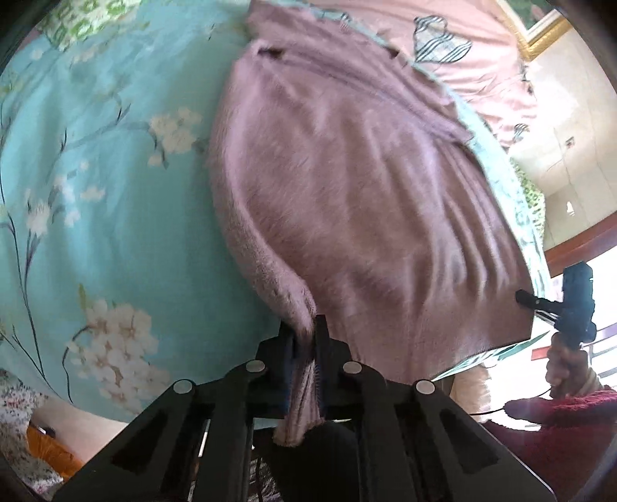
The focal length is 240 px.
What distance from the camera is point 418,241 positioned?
0.657ft

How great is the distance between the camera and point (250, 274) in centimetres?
11.4

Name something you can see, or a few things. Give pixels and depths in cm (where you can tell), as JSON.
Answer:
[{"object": "turquoise floral bedsheet", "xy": [96, 216]}, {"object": "mauve knitted sweater", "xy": [358, 193], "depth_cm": 19.5}]

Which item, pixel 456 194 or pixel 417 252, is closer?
pixel 417 252

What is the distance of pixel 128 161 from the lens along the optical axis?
0.426 ft

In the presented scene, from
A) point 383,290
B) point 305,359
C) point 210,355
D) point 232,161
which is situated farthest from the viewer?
point 383,290

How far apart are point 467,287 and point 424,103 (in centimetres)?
35.7

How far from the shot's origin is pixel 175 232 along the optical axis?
0.444ft

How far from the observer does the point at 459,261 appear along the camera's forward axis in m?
0.226

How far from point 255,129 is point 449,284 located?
231 mm

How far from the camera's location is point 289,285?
0.372ft

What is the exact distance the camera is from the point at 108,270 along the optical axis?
0.356 feet

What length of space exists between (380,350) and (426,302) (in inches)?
2.52

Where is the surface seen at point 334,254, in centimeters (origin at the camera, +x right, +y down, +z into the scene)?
(2.2, -0.3, 16.5)

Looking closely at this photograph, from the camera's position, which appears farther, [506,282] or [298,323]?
[506,282]

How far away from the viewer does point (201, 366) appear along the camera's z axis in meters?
0.120

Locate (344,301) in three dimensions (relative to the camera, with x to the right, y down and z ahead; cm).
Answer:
(2.8, 2.9, 15.9)

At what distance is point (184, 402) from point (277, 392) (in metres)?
0.031
